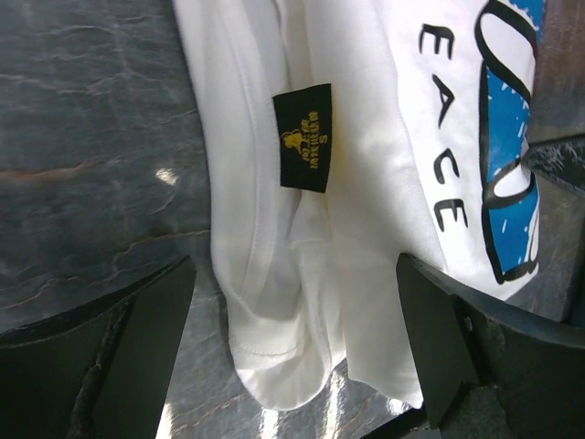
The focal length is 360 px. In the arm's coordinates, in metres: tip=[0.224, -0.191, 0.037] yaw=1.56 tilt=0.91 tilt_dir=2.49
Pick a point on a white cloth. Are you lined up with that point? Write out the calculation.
White cloth: pixel (305, 260)
Going straight down, the gripper lands at: (264, 253)
Offset right in the image ≈ 0.016 m
Offset up in the image ≈ -0.004 m
Image right, in the arm's axes = (cos(yaw), sin(yaw)) = (cos(1.56), sin(1.56)) = (0.011, 1.000)
Image up, in the arm's axes = (-sin(yaw), cos(yaw)) = (-1.000, 0.011)
Move = offset right * image right + offset up * image up = 0.016 * (0.011, 1.000) + (-0.004) * (-1.000, 0.011) = (0.004, 0.016) m
Target = tip + move = (0.224, -0.191) + (0.004, 0.016) = (0.228, -0.175) m
Length of the move = sqrt(0.004^2 + 0.016^2) = 0.016 m
Lined up (within 0.02 m)? 0.016 < 0.02, so yes
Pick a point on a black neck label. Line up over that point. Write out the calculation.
Black neck label: pixel (303, 110)
Going straight down, the gripper lands at: (264, 253)
Offset right in the image ≈ 0.003 m
Offset up in the image ≈ 0.062 m
Image right, in the arm's axes = (cos(yaw), sin(yaw)) = (cos(1.56), sin(1.56)) = (0.011, 1.000)
Image up, in the arm's axes = (-sin(yaw), cos(yaw)) = (-1.000, 0.011)
Move = offset right * image right + offset up * image up = 0.003 * (0.011, 1.000) + 0.062 * (-1.000, 0.011) = (-0.062, 0.004) m
Target = tip + move = (0.224, -0.191) + (-0.062, 0.004) = (0.162, -0.187) m
Length of the move = sqrt((-0.062)^2 + 0.004^2) = 0.062 m
Already lined up (within 0.02 m)? 0.062 >= 0.02, so no
